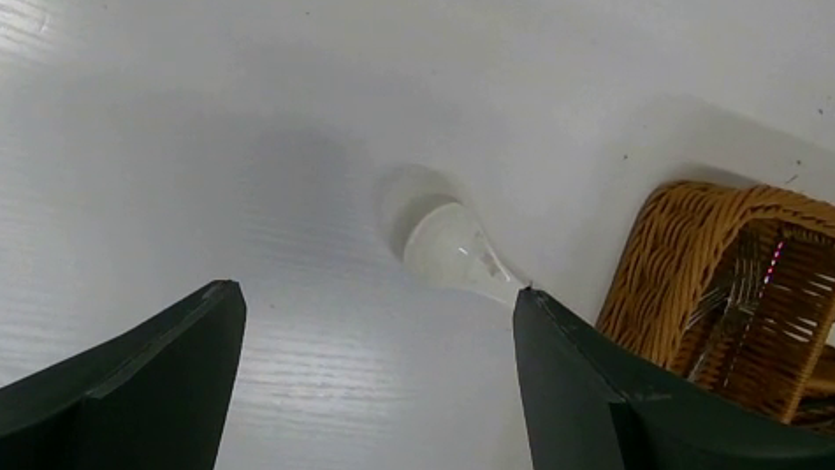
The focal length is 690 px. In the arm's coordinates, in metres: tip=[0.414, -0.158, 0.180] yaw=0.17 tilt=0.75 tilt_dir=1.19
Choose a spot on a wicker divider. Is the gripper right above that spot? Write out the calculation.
Wicker divider: pixel (679, 250)
Spot straight below the gripper: (219, 170)
Offset right in the image ≈ 0.221 m
Offset up in the image ≈ -0.050 m
Image right, in the arm's axes = (cos(yaw), sin(yaw)) = (cos(0.17), sin(0.17)) = (0.986, 0.169)
Image up, in the arm's axes = (-sin(yaw), cos(yaw)) = (-0.169, 0.986)
Move = offset right × image right + offset up × image up = 0.221 × (0.986, 0.169) + (-0.050) × (-0.169, 0.986) = (0.226, -0.012) m
Goal = tip + move = (0.414, -0.158) + (0.226, -0.012) = (0.640, -0.170) m
Length of the move = √(0.226² + (-0.012)²) = 0.226 m
Lined up (within 0.02 m)? 0.226 ≥ 0.02, so no
